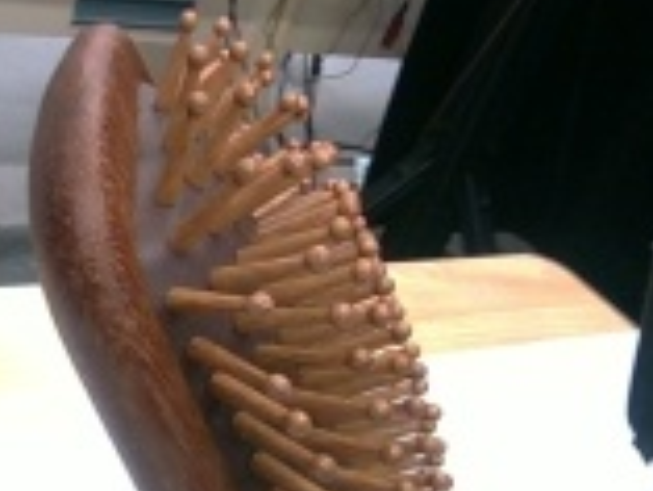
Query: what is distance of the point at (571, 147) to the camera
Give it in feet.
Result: 5.1
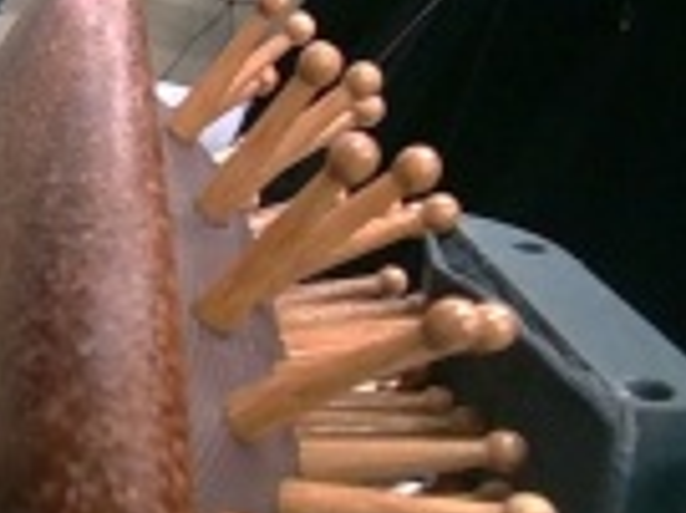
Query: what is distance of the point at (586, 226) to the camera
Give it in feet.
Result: 4.8
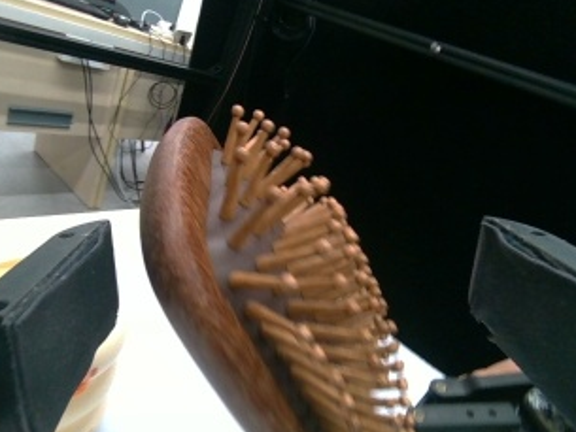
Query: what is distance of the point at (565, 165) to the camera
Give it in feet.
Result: 3.3
